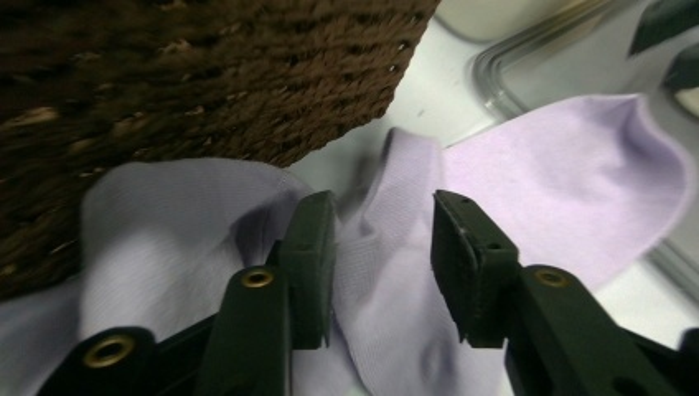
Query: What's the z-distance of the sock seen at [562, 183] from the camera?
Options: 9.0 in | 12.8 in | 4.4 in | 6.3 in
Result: 6.3 in
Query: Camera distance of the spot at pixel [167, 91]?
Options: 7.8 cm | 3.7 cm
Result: 7.8 cm
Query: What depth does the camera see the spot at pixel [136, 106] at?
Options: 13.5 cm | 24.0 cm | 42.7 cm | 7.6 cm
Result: 7.6 cm
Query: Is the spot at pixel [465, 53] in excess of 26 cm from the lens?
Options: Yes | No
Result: No
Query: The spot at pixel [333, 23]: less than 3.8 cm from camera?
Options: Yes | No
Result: No
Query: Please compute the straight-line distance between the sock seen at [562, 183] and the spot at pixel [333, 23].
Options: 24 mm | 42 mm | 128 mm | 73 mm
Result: 128 mm
